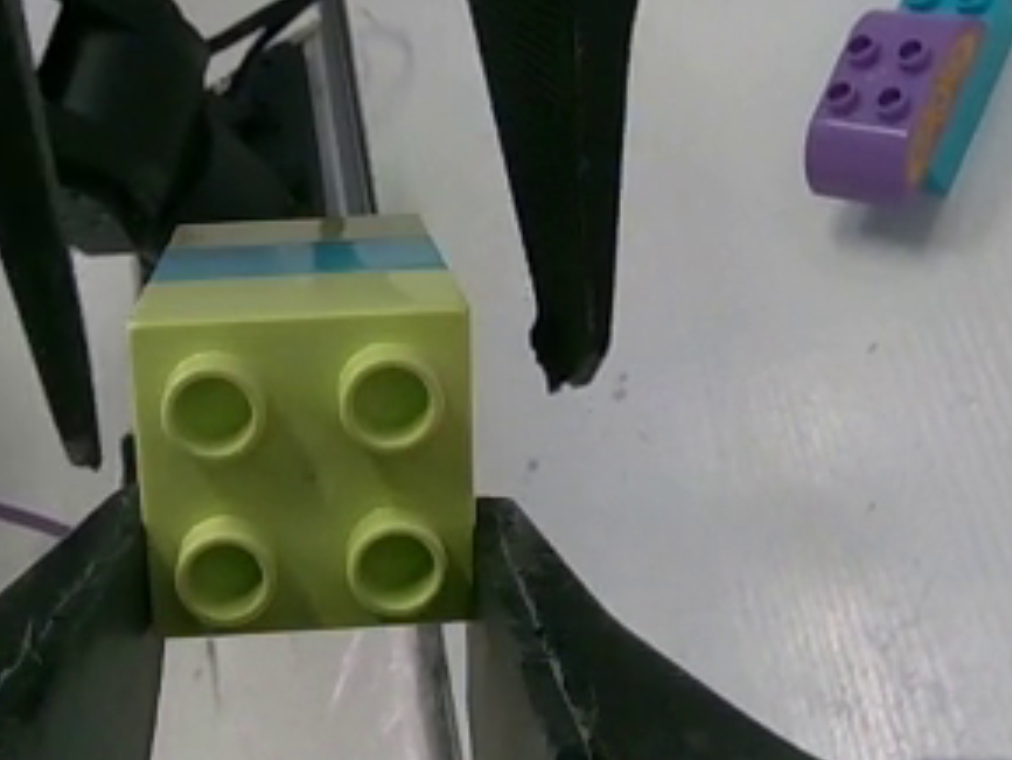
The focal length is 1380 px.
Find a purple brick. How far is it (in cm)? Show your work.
Position in the image: (905, 68)
Edges: (847, 197), (923, 17)
Span in the image = √((923 − 847)² + (197 − 17)²) = 195 px
True span ≈ 5.7 cm
Depth = focal length × true span ÷ span in the image = 1380 × 5.7 ÷ 195 = 40.3 cm
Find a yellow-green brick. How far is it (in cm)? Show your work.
Position in the image: (295, 348)
Edges: (138, 433), (470, 416)
Span in the image = √((470 − 138)² + (433 − 416)²) = 332 px
True span ≈ 3.1 cm
Depth = focal length × true span ÷ span in the image = 1380 × 3.1 ÷ 332 = 12.9 cm
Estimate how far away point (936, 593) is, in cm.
37.2
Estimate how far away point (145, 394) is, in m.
0.127
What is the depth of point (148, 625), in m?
0.130
